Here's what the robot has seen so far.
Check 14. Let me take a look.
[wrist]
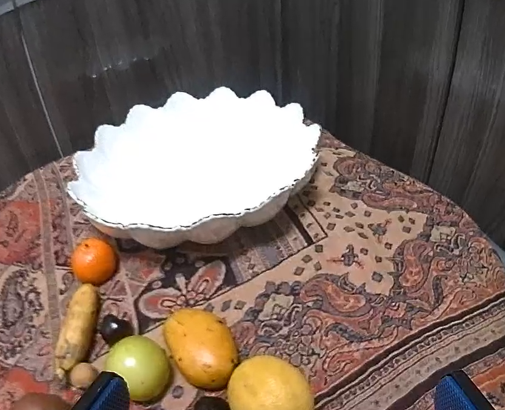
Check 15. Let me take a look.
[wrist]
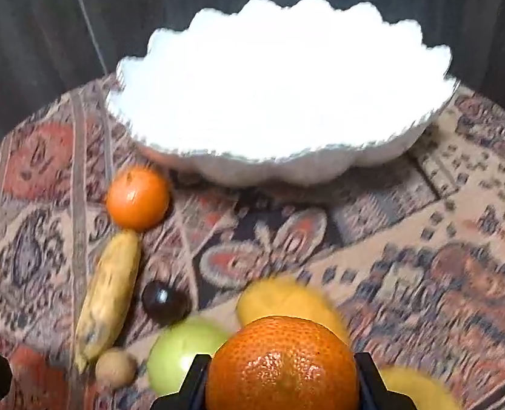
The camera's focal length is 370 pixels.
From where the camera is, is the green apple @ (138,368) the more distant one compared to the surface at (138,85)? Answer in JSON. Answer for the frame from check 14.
{"value": false}
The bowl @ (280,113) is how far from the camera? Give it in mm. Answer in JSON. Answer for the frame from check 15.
{"value_mm": 332}
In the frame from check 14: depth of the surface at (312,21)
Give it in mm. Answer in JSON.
{"value_mm": 570}
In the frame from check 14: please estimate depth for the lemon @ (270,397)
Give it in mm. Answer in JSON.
{"value_mm": 201}
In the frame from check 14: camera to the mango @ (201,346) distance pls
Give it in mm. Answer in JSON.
{"value_mm": 252}
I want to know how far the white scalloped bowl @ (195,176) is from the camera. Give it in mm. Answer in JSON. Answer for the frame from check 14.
{"value_mm": 466}
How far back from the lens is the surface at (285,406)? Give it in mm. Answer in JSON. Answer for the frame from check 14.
{"value_mm": 198}
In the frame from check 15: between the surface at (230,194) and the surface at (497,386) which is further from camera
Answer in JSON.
{"value": "surface at (230,194)"}
